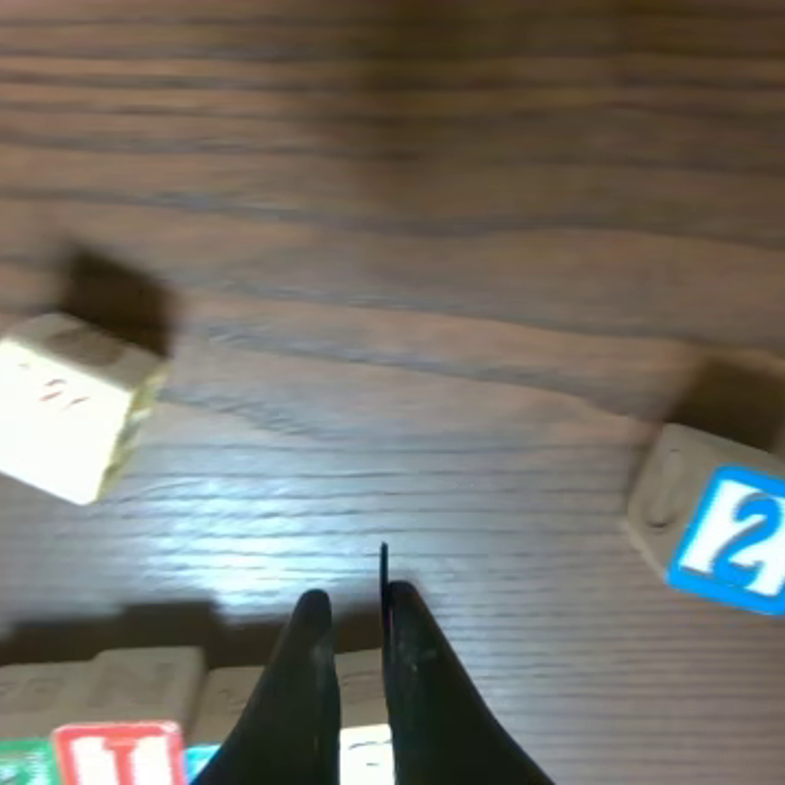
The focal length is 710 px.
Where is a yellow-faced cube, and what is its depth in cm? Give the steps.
Location: (70, 382)
Opposite edges: (26, 481), (91, 328)
Size in pixels = √((91 − 26)² + (481 − 328)²) = 166 px
Physical size ≈ 3.7 cm
Depth = focal length × physical size / size in pixels = 710 × 3.7 / 166 = 15.8 cm
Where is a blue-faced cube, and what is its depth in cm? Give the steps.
Location: (733, 520)
Opposite edges: (706, 596), (755, 451)
Size in pixels = √((755 − 706)² + (596 − 451)²) = 153 px
Physical size ≈ 3.4 cm
Depth = focal length × physical size / size in pixels = 710 × 3.4 / 153 = 15.8 cm
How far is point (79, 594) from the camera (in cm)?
19.4
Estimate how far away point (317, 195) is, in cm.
16.5
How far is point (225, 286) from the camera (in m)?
0.17
